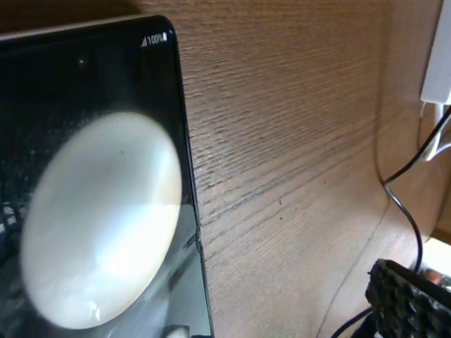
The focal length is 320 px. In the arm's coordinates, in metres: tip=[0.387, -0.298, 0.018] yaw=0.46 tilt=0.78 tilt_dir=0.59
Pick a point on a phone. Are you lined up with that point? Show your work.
Phone: at (59, 181)
Where the gripper would land, going straight down: (178, 242)
Offset right in the image: about -0.035 m
Offset up in the image: about 0.035 m
Image right, in the arm's axes = (cos(yaw), sin(yaw)) = (cos(0.46), sin(0.46)) = (0.896, 0.444)
Image up, in the arm's axes = (-sin(yaw), cos(yaw)) = (-0.444, 0.896)
Move = offset right * image right + offset up * image up = -0.035 * (0.896, 0.444) + 0.035 * (-0.444, 0.896) = (-0.047, 0.016) m
Goal = tip + move = (0.387, -0.298) + (-0.047, 0.016) = (0.340, -0.282) m
Length of the move = sqrt((-0.047)^2 + 0.016^2) = 0.050 m
Lined up (within 0.02 m)? 0.050 >= 0.02, so no
